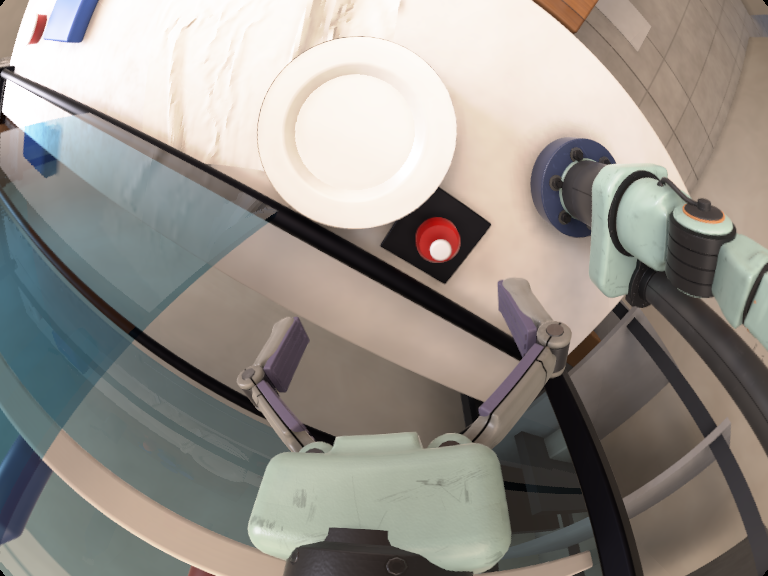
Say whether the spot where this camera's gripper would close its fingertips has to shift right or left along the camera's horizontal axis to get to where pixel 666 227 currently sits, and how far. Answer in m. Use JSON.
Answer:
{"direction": "right", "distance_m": 0.281}

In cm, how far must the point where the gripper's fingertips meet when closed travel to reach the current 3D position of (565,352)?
7.4

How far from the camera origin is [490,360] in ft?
2.006

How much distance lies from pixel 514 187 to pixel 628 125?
28.4 centimetres

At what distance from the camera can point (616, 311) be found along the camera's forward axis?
27.49 inches

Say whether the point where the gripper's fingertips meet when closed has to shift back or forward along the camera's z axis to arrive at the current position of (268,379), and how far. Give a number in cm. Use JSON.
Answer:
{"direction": "back", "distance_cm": 2.4}

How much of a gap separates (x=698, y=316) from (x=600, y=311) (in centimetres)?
38.0

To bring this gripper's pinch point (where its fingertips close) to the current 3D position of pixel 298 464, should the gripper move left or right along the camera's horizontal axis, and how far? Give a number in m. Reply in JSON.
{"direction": "left", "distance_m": 0.025}

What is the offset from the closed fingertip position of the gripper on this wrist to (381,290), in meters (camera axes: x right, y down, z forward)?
(-0.010, -0.006, 0.409)

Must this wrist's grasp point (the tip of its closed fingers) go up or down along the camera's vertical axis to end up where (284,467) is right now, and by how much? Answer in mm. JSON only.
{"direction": "down", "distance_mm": 29}

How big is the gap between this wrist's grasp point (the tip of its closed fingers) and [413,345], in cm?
48.7

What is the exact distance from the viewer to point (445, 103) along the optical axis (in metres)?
0.292

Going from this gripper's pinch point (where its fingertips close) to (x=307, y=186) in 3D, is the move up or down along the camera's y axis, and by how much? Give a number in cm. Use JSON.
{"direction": "up", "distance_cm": 14.7}

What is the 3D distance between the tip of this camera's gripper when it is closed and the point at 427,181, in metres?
0.265

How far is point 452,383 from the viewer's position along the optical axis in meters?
0.655

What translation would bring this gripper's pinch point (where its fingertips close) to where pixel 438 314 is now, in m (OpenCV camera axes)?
(0.082, 0.032, 0.326)

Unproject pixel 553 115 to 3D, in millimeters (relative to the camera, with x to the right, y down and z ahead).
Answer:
(277, -282, 353)

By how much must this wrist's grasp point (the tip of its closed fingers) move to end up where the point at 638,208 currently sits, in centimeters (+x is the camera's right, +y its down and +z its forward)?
(26.2, -9.5, 8.1)

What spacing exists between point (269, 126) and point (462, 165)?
293 mm

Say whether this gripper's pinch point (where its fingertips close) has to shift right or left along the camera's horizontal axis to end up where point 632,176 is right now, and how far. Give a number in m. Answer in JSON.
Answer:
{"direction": "right", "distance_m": 0.280}
